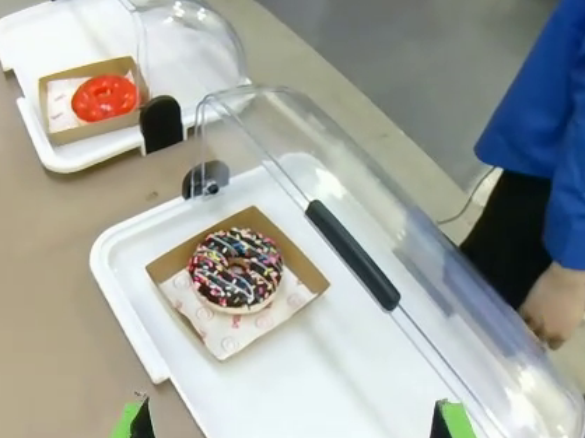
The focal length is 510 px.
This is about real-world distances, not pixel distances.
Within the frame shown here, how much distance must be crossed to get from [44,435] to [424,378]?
378 mm

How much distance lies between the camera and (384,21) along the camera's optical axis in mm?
2716

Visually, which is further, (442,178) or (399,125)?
(399,125)

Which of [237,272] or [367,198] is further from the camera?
[237,272]

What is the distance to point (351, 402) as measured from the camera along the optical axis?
459 mm

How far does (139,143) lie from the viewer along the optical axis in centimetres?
61.1

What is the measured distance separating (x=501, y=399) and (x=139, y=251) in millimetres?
384

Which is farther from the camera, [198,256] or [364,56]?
[364,56]

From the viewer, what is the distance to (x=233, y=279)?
19.23 inches

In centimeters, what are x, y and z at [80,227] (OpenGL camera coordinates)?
(-24.3, -0.6, -54.9)

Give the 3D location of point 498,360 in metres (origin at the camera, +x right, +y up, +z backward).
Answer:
(0.144, -0.095, -0.322)

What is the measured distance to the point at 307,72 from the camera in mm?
2240

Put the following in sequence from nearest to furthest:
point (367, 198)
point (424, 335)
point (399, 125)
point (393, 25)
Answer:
point (424, 335)
point (367, 198)
point (399, 125)
point (393, 25)

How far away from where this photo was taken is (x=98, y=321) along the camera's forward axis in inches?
19.04

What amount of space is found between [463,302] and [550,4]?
13.444 feet

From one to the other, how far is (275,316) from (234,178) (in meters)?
0.181

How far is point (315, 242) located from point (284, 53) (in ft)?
6.278

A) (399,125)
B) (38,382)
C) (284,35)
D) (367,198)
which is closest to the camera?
(367,198)

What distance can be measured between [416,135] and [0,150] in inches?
71.33

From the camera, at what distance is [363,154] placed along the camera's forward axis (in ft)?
1.463

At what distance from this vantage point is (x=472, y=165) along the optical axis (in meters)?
2.086

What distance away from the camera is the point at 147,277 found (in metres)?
0.509

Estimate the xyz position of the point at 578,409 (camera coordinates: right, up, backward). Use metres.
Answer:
(0.213, -0.134, -0.314)
